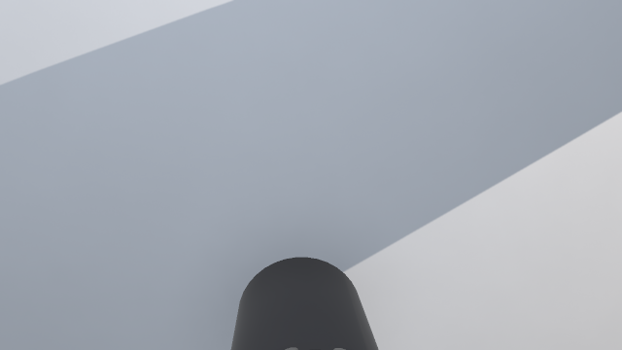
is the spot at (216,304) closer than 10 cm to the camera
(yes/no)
No.
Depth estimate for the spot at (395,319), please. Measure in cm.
About 25.2 cm.
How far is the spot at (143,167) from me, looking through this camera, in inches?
I'd say 8.9 in.
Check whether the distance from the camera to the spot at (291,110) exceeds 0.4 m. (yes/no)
No.
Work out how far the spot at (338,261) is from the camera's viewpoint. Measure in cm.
The camera is 24.3 cm from the spot at (338,261).
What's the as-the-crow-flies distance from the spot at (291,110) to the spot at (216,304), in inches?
About 4.5 in.
